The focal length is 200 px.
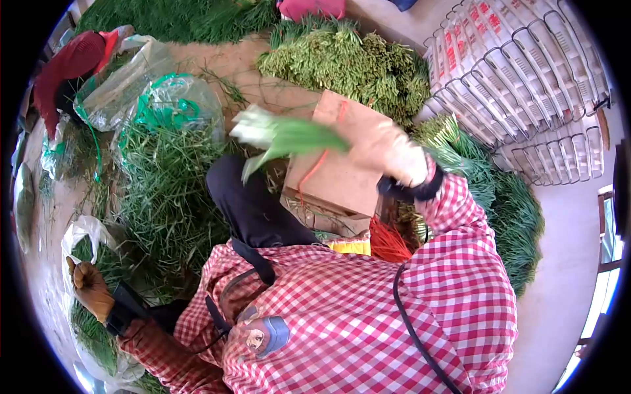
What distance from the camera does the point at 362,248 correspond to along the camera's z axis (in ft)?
1.873

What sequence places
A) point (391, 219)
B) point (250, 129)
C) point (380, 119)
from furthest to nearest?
point (391, 219), point (380, 119), point (250, 129)

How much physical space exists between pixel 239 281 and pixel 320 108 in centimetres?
53.1

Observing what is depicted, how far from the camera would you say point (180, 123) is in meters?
0.516

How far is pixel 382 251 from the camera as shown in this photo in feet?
2.536

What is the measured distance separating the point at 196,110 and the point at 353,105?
21.65 inches

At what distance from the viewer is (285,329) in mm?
195

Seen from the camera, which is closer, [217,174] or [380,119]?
[217,174]

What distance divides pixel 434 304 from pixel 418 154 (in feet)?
0.604

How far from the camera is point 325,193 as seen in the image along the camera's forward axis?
565mm

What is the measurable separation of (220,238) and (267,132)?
0.457m

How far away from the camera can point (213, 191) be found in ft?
1.201

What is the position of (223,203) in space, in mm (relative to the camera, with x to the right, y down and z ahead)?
(-191, 25, 371)

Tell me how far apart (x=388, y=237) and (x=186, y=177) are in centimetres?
77.4

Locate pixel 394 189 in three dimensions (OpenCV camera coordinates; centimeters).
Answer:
(11.0, -0.1, 28.9)

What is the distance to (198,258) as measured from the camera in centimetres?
56.6

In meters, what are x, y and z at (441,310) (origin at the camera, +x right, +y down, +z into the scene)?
(0.107, 0.107, 0.133)

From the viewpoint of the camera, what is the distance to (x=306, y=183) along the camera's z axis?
1.801 feet

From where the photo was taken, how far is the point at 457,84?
636 mm

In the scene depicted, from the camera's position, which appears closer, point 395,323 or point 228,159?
point 395,323

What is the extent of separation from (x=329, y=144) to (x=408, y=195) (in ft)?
0.454

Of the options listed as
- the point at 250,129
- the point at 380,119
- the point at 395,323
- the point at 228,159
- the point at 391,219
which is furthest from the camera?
the point at 391,219

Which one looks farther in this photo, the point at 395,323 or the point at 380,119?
the point at 380,119
